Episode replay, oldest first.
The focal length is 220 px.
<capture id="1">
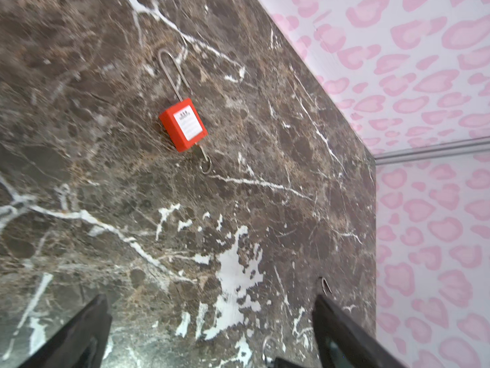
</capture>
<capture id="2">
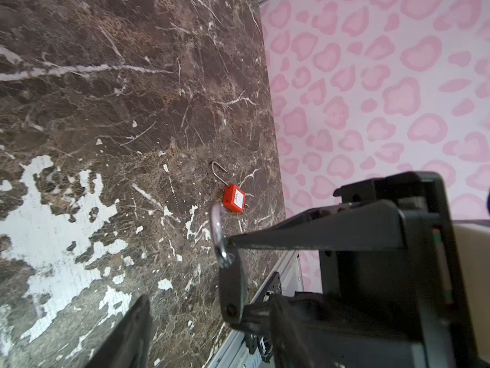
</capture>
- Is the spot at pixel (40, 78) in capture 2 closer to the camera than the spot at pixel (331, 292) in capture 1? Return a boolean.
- True
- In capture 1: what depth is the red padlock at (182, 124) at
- ~24.0 cm
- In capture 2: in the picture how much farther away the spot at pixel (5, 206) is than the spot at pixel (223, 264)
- ~3.5 cm
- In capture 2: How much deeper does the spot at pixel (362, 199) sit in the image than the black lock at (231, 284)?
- ~4.9 cm
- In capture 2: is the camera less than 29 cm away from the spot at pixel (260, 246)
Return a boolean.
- True
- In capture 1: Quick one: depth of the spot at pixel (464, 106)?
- ~65.8 cm
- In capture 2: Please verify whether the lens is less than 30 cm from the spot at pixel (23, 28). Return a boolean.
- True
